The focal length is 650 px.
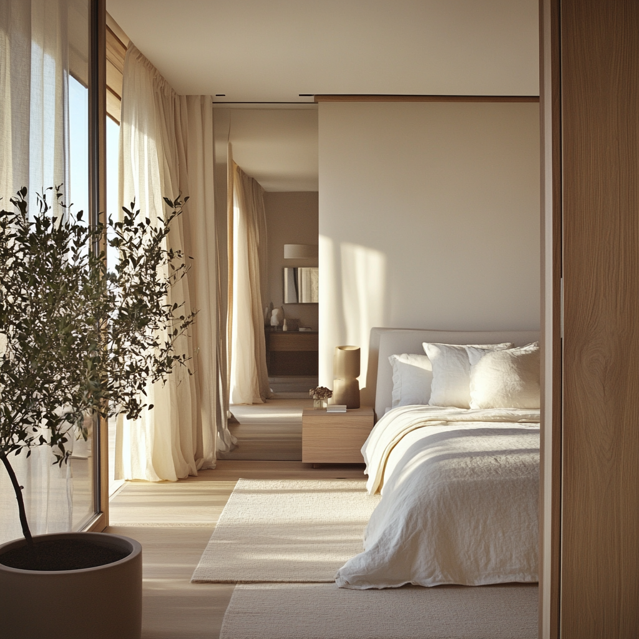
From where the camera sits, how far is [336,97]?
4.93 m

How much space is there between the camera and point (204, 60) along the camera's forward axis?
4.12 metres

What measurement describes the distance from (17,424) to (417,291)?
368 centimetres

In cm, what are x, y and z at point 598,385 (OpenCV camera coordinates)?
(70, 17, 165)

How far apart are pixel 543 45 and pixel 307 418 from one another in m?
3.27

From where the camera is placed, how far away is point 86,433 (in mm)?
1694

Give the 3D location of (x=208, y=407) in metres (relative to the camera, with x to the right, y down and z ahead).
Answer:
(-0.83, 0.66, 4.89)

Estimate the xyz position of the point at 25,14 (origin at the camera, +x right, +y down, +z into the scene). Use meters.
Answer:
(-1.05, -1.09, 2.33)

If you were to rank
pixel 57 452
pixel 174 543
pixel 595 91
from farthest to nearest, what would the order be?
1. pixel 174 543
2. pixel 57 452
3. pixel 595 91

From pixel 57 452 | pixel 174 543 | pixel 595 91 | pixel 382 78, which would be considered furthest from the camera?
pixel 382 78

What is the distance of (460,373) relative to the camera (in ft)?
14.0

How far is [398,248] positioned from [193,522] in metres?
2.55

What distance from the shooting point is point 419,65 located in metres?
4.20

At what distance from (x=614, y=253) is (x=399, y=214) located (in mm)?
3427

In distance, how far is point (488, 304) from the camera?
5012 mm

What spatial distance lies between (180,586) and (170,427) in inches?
64.6

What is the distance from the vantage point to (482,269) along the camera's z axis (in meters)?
5.01

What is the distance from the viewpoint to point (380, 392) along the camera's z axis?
189 inches

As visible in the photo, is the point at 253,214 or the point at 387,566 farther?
the point at 253,214

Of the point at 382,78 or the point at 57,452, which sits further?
the point at 382,78

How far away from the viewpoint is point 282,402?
5129 millimetres

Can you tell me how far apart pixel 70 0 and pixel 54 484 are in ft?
6.76

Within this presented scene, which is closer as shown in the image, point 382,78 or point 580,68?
point 580,68
